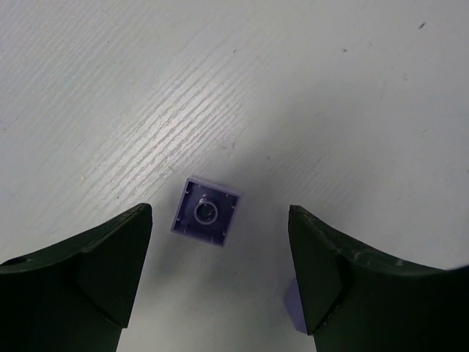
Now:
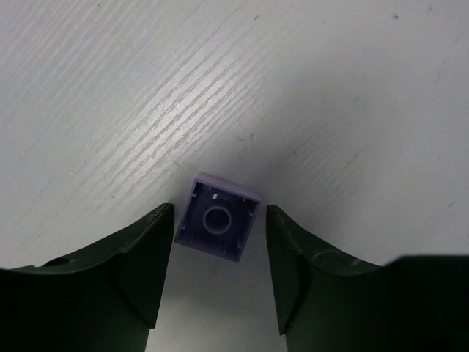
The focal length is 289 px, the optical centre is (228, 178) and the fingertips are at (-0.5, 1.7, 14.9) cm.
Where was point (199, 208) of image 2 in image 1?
[191, 203]
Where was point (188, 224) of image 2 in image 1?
[182, 216]
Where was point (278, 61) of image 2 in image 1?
[253, 85]
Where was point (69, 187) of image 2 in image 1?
[80, 190]
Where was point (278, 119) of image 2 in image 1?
[255, 131]
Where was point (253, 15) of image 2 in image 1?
[232, 49]
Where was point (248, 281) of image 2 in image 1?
[233, 268]
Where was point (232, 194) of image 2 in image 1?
[218, 191]
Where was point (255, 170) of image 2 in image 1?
[237, 172]
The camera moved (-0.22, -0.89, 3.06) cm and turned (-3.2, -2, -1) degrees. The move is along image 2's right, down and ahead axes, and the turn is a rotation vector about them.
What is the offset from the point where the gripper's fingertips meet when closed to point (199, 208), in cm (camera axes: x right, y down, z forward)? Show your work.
Match in image 1: (191, 203)
Lens distortion: small
Corrected for the turn = (191, 203) rotated by (3.2, 2, 1) degrees = (201, 186)
Disparity in y = 186 − 208 = -22 px
Pixels from centre = 186 − 178 = 8 px
Depth = (focal length × move down − pixels from centre × move ahead) ÷ disparity = (289 × (-0.89) − 8 × 3.06) ÷ (-22) = (-257.21 − 24.48) ÷ (-22) = -281.69 ÷ (-22) = 12.8 cm
Right of the camera = (x − centre x) × depth ÷ focal length = (199 − 228) × 12.8 ÷ 289 = -1.3 cm
Down from the camera = (y − centre y) × depth ÷ focal length = (208 − 178) × 12.8 ÷ 289 = 1.3 cm
Offset = (right, down, depth) − fingertips = (-1.3, 1.3, 12.8) − (-0.5, 1.7, 14.9) = (-0.8, -0.4, -2.1) cm
Between the fingers? no
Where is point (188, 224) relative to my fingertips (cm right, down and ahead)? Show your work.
Match in image 1: (182, 216)
Lens distortion: small
Corrected for the turn = (182, 216) rotated by (3.2, 2, 1) degrees = (192, 199)
Disparity in y = 199 − 224 = -25 px
Pixels from centre = 199 − 178 = 21 px
Depth = (focal length × move down − pixels from centre × move ahead) ÷ disparity = (289 × (-0.89) − 21 × 3.06) ÷ (-25) = (-257.21 − 64.26) ÷ (-25) = -321.47 ÷ (-25) = 12.9 cm
Right of the camera = (x − centre x) × depth ÷ focal length = (188 − 228) × 12.9 ÷ 289 = -1.8 cm
Down from the camera = (y − centre y) × depth ÷ focal length = (224 − 178) × 12.9 ÷ 289 = 2.1 cm
Offset = (right, down, depth) − fingertips = (-1.8, 2.1, 12.9) − (-0.5, 1.7, 14.9) = (-1.3, 0.4, -2.0) cm
Between the fingers? maybe
